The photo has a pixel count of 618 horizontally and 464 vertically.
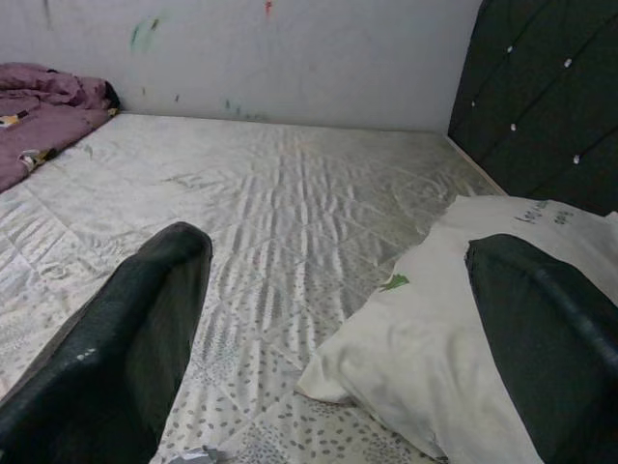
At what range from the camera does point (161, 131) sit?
1299mm

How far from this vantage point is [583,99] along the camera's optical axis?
2.705 feet

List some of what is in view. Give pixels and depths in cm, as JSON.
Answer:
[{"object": "pillow", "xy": [454, 387], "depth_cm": 41.1}]

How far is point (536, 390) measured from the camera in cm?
7.6

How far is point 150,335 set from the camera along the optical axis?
65 mm

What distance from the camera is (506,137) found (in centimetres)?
109.1

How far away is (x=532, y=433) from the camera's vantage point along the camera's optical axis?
0.257 ft

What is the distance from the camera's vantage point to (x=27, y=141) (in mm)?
1088

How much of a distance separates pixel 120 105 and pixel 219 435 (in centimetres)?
134.3

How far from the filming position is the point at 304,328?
618 mm

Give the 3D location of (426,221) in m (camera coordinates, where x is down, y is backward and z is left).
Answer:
(-0.018, -0.928, -0.277)

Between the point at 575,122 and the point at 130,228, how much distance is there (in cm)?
97.2

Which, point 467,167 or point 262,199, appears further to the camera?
point 467,167

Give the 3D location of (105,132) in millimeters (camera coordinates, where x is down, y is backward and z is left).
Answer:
(-312, -1265, 656)

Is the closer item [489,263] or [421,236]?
[489,263]

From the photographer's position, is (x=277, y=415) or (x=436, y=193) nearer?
(x=277, y=415)

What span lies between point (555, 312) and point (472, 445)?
39.5 cm

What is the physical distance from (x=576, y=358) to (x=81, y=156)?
1.266 metres
